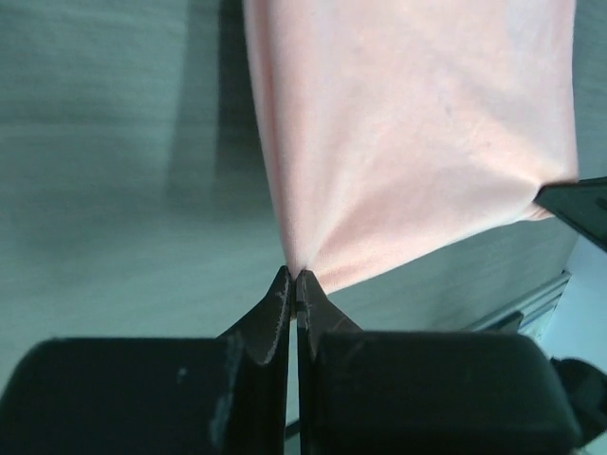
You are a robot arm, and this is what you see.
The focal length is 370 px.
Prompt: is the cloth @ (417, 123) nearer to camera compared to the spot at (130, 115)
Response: nope

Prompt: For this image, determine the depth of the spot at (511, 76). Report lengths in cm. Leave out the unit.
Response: 23

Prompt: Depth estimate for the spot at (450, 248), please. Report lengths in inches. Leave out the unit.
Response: 13

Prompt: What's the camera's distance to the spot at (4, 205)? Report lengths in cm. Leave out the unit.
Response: 12

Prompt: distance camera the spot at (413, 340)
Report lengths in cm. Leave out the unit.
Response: 3

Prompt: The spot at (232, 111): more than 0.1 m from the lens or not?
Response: yep

